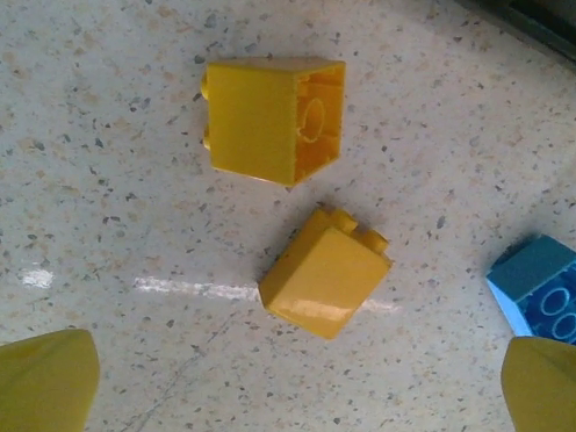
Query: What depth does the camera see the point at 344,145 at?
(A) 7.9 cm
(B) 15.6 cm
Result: B
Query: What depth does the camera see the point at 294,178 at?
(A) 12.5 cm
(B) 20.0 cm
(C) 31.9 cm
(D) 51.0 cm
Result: A
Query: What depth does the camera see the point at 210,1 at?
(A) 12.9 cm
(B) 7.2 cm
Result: A
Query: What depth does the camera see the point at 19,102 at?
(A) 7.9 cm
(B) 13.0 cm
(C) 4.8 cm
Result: B
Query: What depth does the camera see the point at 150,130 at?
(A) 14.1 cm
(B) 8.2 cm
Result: A
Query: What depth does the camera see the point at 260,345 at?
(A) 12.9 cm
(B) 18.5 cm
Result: B
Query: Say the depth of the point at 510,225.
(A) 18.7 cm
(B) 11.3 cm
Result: A
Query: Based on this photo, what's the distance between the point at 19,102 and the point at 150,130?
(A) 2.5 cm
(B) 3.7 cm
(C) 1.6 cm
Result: B
